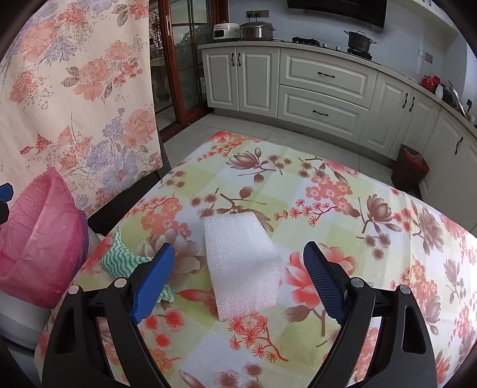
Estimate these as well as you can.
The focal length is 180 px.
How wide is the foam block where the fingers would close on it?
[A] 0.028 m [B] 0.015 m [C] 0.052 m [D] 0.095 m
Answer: [C]
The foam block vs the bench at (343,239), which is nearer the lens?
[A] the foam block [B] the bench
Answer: [A]
